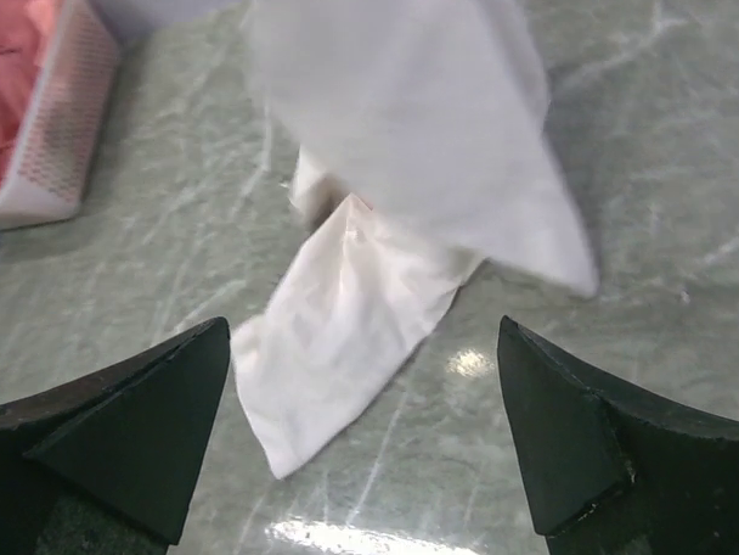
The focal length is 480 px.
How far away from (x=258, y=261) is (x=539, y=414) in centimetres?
40.3

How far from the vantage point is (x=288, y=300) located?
41.3 centimetres

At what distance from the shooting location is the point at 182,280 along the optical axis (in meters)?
0.52

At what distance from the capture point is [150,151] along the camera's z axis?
608 millimetres

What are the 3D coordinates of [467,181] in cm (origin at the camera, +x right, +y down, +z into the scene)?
(5.8, -5.6, 28.0)

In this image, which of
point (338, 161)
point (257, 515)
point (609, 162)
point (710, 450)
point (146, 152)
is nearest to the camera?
point (710, 450)

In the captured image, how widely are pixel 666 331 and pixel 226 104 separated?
1.683ft

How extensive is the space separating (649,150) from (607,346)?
15.3 centimetres

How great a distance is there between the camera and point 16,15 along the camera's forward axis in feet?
2.06

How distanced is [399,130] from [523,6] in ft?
0.93

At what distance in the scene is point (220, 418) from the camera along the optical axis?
44.4cm

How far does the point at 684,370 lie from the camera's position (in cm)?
30.3

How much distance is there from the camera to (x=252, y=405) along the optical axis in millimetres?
423

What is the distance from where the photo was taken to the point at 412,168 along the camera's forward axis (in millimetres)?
264

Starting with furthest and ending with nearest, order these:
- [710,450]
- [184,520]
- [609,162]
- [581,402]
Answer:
[609,162]
[184,520]
[581,402]
[710,450]

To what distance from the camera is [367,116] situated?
0.25 meters

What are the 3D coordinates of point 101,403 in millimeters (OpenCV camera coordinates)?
(-47, 22, 84)

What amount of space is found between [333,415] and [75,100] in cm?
54.0

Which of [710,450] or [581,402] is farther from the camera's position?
[581,402]

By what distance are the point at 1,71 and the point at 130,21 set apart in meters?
0.18

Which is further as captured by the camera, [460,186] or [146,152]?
[146,152]

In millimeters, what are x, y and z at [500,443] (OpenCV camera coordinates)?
(93, 118, 337)

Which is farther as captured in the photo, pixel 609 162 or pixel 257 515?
pixel 257 515
